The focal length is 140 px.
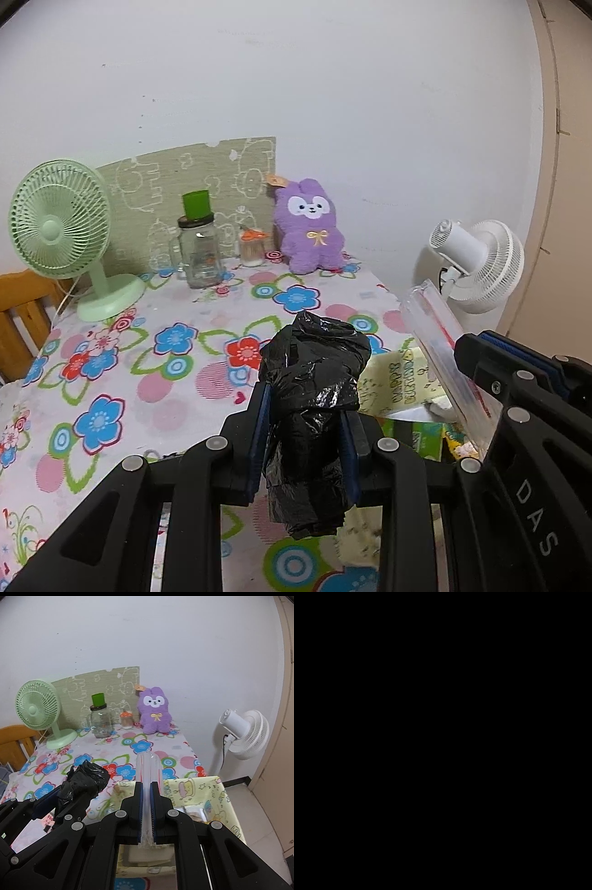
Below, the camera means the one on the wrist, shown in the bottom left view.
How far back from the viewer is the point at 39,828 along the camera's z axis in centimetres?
21.6

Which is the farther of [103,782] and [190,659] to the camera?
[190,659]

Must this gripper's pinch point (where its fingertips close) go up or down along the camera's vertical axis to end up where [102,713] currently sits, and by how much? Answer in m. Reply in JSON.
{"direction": "up", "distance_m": 0.166}

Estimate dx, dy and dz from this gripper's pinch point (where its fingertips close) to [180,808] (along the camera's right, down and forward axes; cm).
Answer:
(7.3, 9.3, 13.7)

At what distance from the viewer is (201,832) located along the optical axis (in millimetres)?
62

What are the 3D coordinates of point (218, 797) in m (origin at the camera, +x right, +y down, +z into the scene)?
(0.128, 0.096, 0.211)

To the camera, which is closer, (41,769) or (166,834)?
(166,834)

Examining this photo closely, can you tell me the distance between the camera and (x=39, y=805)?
0.093 meters

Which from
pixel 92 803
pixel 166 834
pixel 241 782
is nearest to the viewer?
pixel 166 834

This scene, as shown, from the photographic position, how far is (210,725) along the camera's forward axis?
2.522 feet

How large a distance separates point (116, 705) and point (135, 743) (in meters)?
0.250

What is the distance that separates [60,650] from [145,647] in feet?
1.341

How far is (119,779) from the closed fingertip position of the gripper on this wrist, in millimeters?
264

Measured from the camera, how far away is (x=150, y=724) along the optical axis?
0.566m

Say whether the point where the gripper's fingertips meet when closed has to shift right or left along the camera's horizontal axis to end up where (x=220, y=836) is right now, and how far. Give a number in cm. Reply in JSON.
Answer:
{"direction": "right", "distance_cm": 3.8}

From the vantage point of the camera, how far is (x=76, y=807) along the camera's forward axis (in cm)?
10.8

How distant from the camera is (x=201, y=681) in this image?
0.631m

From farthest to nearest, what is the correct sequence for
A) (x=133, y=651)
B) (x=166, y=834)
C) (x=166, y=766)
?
1. (x=133, y=651)
2. (x=166, y=766)
3. (x=166, y=834)

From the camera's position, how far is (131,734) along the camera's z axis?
594 mm

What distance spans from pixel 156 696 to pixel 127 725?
0.607ft

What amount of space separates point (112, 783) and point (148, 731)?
287mm

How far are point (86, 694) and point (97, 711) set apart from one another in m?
0.172

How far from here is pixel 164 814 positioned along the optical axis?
0.252 ft

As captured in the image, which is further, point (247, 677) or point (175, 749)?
point (247, 677)

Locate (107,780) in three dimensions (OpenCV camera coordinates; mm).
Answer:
(-47, 44, 154)

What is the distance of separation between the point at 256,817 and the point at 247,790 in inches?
12.64

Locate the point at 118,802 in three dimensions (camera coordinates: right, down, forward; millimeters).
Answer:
(-48, 100, 216)
